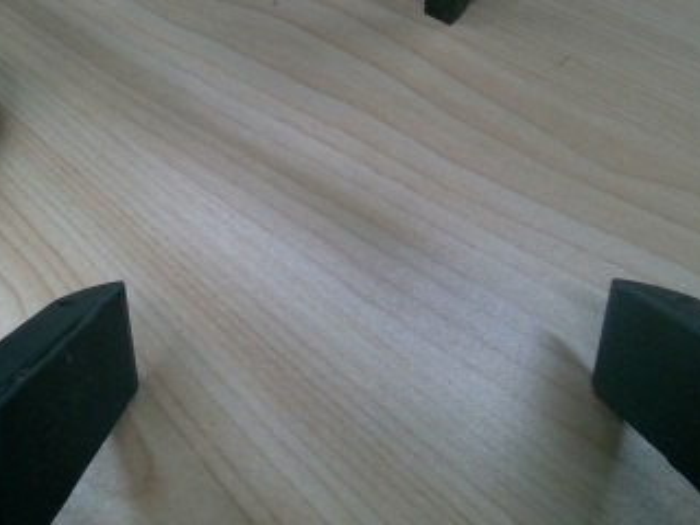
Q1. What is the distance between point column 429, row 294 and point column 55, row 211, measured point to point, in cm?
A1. 7.3 cm

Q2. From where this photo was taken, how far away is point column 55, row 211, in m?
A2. 0.088 m

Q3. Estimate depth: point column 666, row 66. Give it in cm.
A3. 12.0 cm

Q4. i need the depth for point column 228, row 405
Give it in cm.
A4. 7.4 cm

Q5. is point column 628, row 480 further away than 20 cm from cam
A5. no

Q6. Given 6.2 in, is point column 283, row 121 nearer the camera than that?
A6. yes

